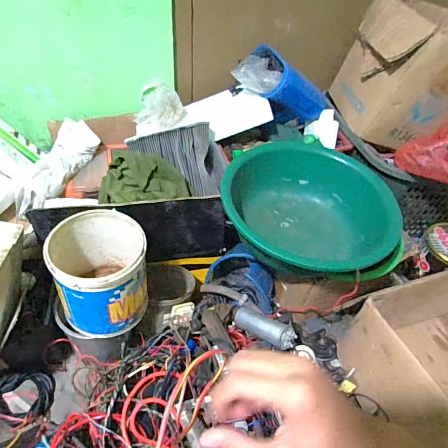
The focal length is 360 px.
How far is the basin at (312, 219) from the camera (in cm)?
82.5
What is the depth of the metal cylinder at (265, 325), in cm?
81.1
